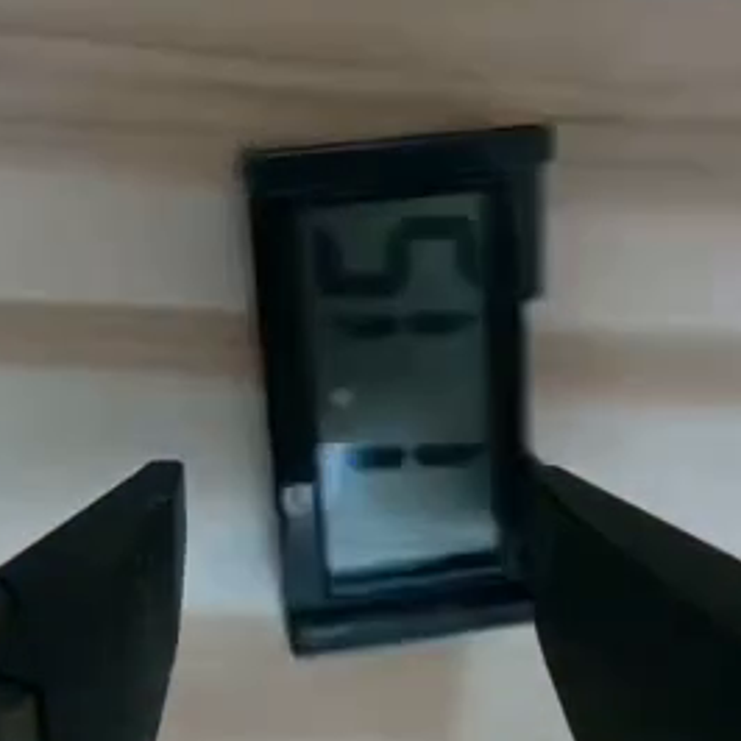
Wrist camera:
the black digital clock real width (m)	0.033
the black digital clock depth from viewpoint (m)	0.109
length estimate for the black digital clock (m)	0.064
